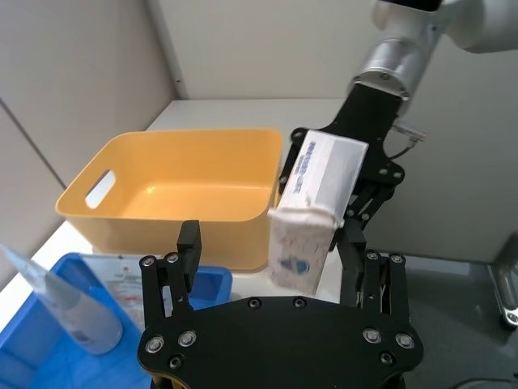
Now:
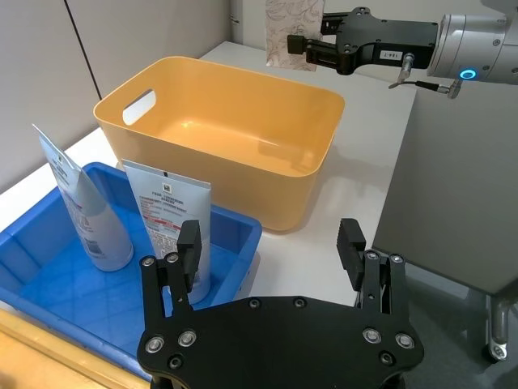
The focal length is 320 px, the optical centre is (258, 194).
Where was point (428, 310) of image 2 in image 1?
[437, 296]
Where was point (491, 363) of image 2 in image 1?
[511, 331]
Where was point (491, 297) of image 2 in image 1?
[491, 266]
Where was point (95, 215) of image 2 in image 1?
[72, 307]
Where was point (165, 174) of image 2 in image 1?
[120, 257]
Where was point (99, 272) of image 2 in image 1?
[93, 357]
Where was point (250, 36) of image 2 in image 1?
[194, 91]
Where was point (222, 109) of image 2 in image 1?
[179, 168]
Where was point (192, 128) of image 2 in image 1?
[156, 193]
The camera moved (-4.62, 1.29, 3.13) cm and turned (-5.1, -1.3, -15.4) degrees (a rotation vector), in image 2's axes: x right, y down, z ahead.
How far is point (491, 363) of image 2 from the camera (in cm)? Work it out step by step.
Match in image 1: (511, 331)
Lens distortion: small
With the camera's turn undone = (511, 331) rotated by (5.1, 1.3, 15.4) degrees = (471, 361)
Disparity in x = 471 - 491 = -20 px
Pixels from centre = 471 - 258 = 213 px
Depth = (focal length * move right - pixels from centre * move ahead) / disparity = (320 * (-4.62) - 213 * 3.13) / (-20) = (-1478.4 - 666.69) / (-20) = -2145.09 / (-20) = 107.3 cm
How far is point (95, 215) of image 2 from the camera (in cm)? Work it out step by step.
Match in image 1: (72, 307)
Lens distortion: small
With the camera's turn undone = (72, 307) rotated by (5.1, 1.3, 15.4) degrees = (66, 225)
Disparity in x = 66 - 95 = -29 px
Pixels from centre = 66 - 258 = -192 px
Depth = (focal length * move right - pixels from centre * move ahead) / disparity = (320 * (-4.62) - (-192) * 3.13) / (-29) = (-1478.4 - (-600.96)) / (-29) = -877.44 / (-29) = 30.3 cm
